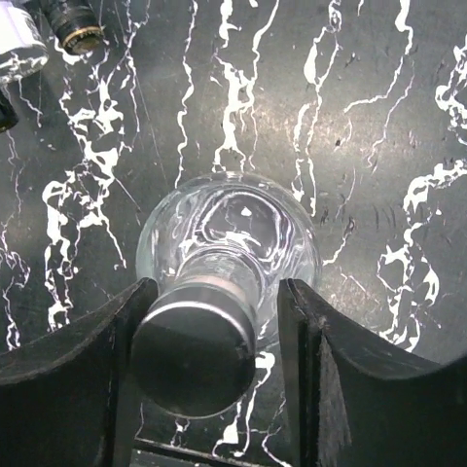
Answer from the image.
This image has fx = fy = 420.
By how much, and which way, is the dark bottle at (72, 36) off to the side of the gripper? Report lengths in mm. left 96
How much approach distance remains between the fingertips and the dark bottle at (72, 36)? Report lengths in mm. Number only. 185
